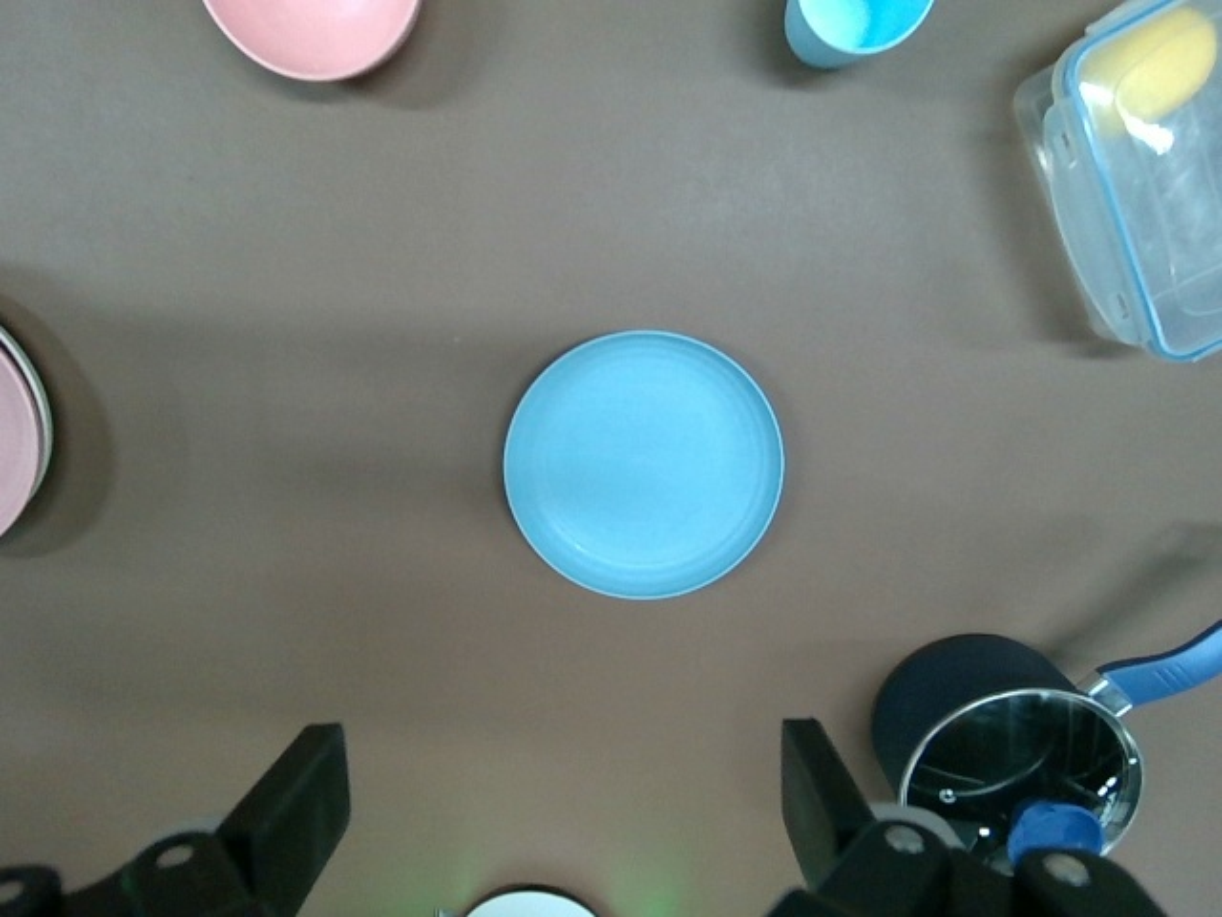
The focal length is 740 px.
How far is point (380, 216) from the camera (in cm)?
51.0
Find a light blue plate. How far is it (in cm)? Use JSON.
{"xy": [642, 447], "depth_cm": 54.1}
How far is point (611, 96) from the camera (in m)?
0.487
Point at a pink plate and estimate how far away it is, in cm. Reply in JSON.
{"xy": [308, 39], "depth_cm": 47.0}
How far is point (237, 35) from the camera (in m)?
0.450
